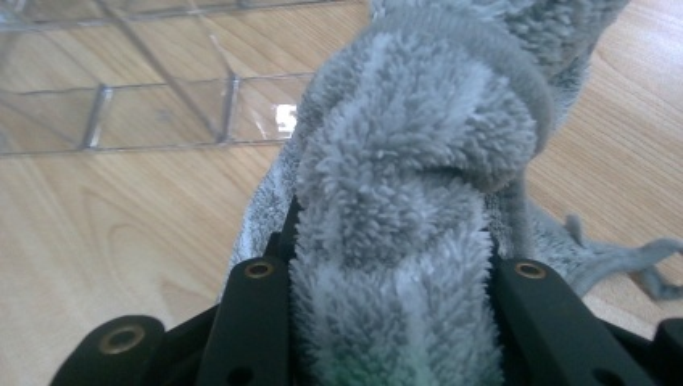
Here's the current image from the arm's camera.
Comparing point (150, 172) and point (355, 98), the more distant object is point (150, 172).
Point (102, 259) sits seventeen centimetres from the camera.
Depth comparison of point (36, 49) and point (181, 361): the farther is point (36, 49).
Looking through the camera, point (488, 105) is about seven centimetres away.
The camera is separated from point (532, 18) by seven centimetres.
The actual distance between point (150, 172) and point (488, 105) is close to seventeen centimetres.
